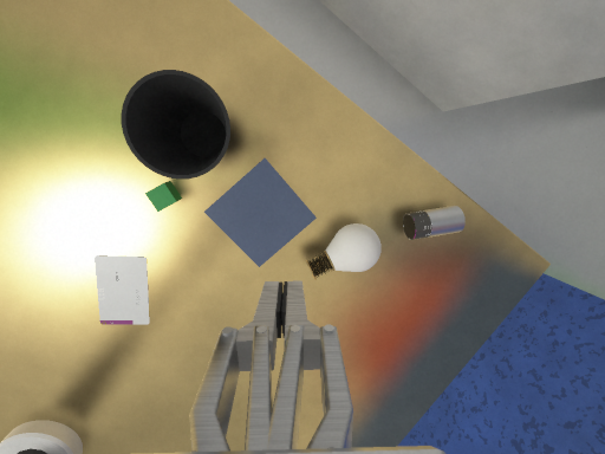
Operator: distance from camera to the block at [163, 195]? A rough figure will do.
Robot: 297 mm
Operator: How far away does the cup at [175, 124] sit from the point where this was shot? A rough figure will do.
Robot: 285 mm
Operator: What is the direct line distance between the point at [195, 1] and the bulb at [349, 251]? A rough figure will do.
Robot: 285 mm
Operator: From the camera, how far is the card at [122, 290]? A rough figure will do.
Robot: 337 mm
